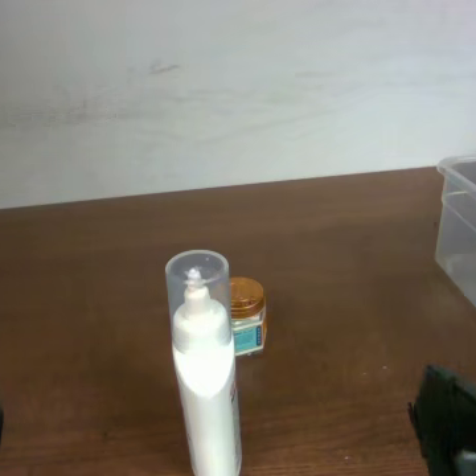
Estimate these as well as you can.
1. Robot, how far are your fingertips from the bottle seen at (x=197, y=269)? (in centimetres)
9.9 centimetres
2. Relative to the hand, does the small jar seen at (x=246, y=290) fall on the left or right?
Right
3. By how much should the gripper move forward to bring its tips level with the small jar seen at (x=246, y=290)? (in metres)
0.198 metres
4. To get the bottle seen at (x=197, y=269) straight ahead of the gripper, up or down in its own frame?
Down
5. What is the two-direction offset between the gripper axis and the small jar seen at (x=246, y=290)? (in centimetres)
Right by 2.6 centimetres, down by 10.1 centimetres
